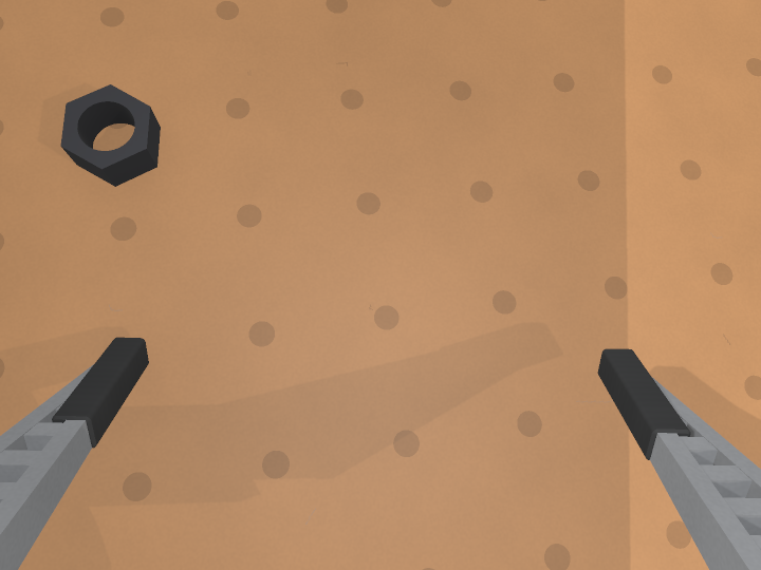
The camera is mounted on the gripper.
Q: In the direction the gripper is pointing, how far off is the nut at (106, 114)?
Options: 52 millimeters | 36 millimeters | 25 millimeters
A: 36 millimeters
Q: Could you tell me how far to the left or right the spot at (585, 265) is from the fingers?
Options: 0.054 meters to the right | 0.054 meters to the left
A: 0.054 meters to the right
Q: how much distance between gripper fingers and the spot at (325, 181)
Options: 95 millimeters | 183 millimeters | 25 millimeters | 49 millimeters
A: 49 millimeters
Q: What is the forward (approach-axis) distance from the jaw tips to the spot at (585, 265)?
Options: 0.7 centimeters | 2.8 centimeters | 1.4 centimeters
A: 2.8 centimeters
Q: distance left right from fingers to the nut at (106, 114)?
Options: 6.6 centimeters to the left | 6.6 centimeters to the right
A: 6.6 centimeters to the left
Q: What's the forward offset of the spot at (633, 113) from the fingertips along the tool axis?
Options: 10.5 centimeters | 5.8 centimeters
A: 5.8 centimeters
